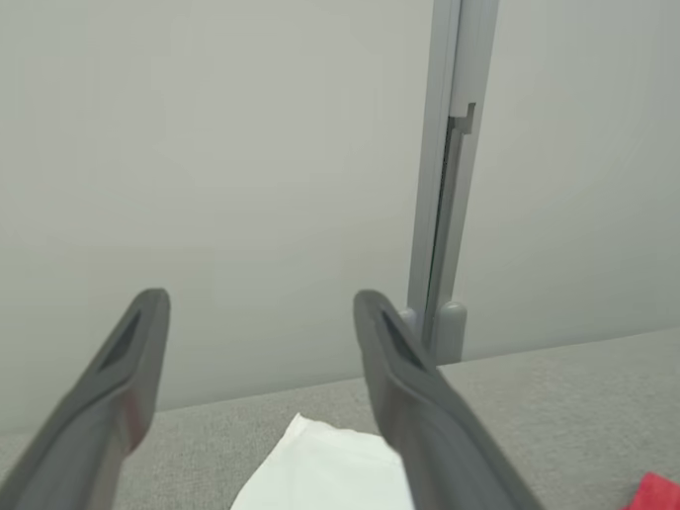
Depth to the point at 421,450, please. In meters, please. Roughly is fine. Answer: ~0.07 m
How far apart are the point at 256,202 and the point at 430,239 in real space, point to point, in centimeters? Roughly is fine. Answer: ~22 cm
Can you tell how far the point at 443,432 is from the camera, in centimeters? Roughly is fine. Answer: ~7 cm
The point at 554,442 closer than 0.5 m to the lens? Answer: yes
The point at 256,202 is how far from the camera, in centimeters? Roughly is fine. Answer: ~53 cm
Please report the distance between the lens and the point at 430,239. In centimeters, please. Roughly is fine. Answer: ~61 cm
